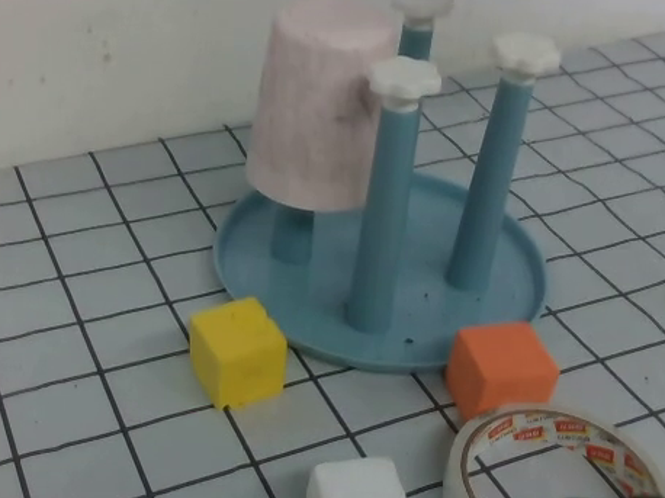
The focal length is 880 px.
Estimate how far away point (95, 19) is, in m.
0.54
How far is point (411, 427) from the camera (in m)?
0.42
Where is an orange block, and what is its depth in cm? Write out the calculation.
Pixel: (501, 365)
Endpoints: (445, 378), (549, 354)
Span in the image = sqrt((549 - 445)**2 + (378 - 354)**2) = 107 px
Physical span ~ 5.0 cm
Depth = focal length * physical span / span in the image = 880 * 5.0 / 107 = 41.1 cm
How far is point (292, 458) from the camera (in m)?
0.40
